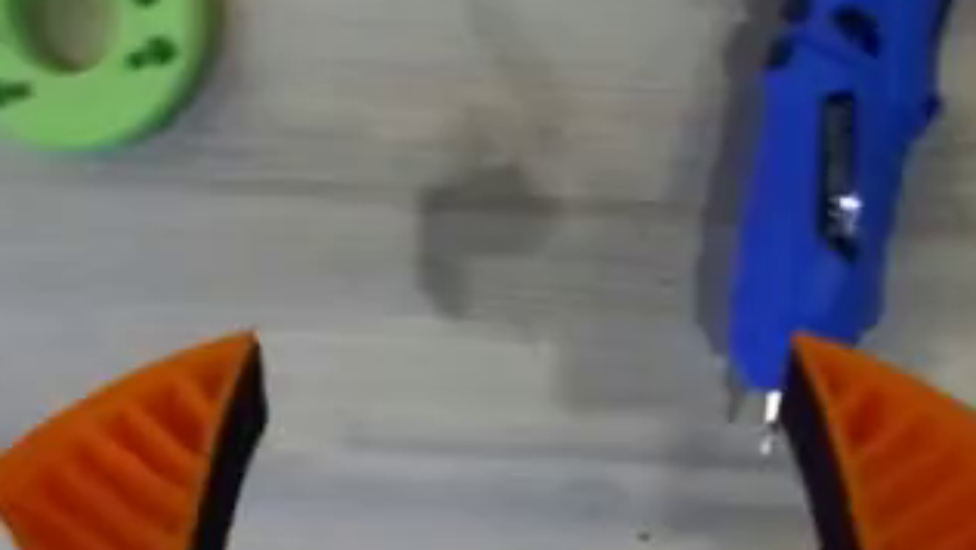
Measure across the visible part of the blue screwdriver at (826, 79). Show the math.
Physical size ≈ 5.4 cm
Edge pixels: (765, 68), (935, 99)
Size in pixels = √((935 − 765)² + (99 − 68)²) = 173 px
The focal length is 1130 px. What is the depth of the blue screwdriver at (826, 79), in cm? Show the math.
Distance from the camera = focal length × physical size / size in pixels = 1130 × 5.4 / 173 = 35.3 cm
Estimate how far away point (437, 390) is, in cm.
41.7
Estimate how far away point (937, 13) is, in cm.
35.1
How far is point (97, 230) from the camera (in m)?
0.411
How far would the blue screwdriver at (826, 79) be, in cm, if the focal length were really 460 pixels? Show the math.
Distance from the camera = focal length × physical size / size in pixels = 460 × 5.4 / 173 = 14.4 cm
